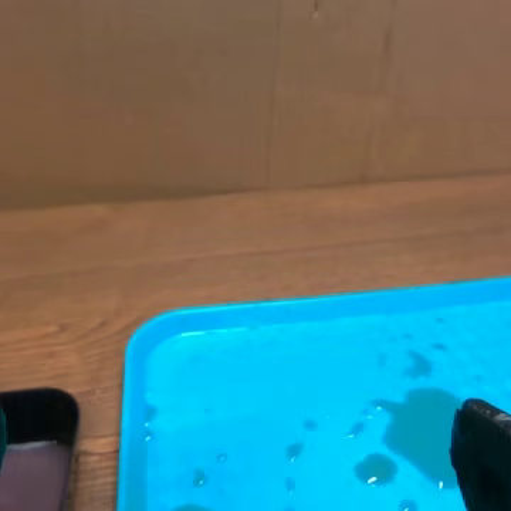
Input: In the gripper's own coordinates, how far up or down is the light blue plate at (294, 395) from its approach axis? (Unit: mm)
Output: The TCP, moving up or down in gripper coordinates to center on the light blue plate at (294, 395), needs to go 151 mm down.
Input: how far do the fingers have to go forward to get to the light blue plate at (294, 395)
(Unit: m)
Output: The fingertips would draw even with the light blue plate at (294, 395) after a forward move of 0.171 m.
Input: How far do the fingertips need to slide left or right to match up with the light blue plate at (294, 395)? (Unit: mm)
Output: The sideways correction needed to align the end effector with the light blue plate at (294, 395) is 46 mm right.
